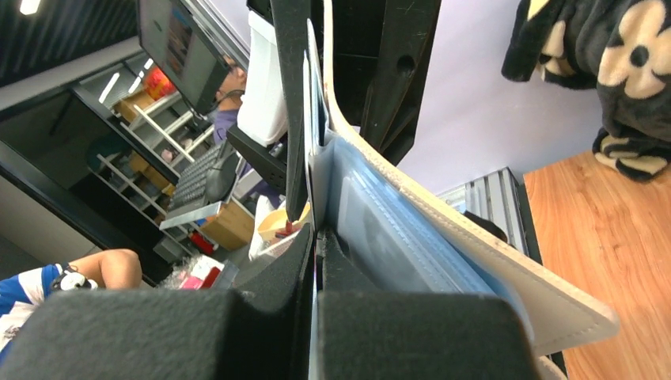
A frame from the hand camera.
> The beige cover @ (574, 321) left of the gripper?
No
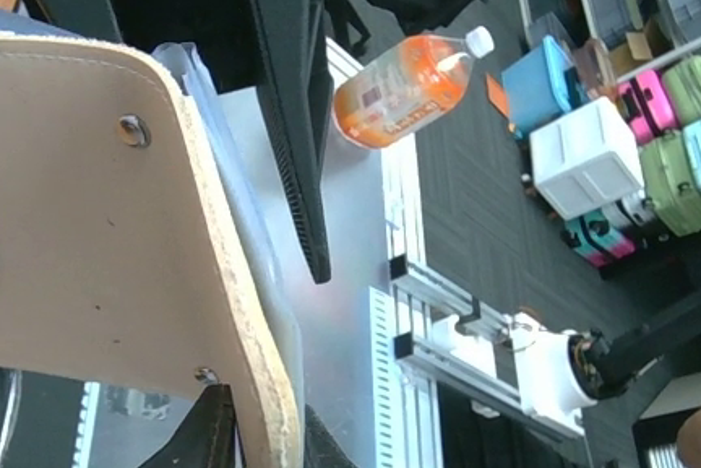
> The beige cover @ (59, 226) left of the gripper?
Yes
